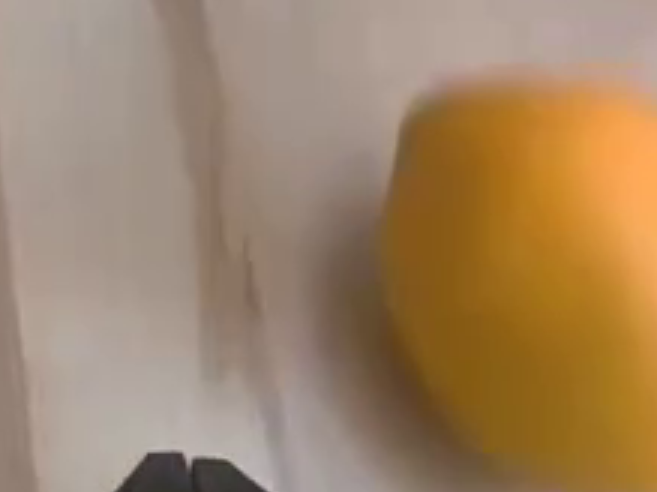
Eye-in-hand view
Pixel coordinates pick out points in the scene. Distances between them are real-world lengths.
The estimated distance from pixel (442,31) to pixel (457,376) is 0.094 meters.
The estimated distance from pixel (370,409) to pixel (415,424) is 0.009 meters.
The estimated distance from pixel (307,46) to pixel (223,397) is 0.080 meters.
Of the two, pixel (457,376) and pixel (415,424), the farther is pixel (415,424).
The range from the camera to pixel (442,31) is 0.228 meters.
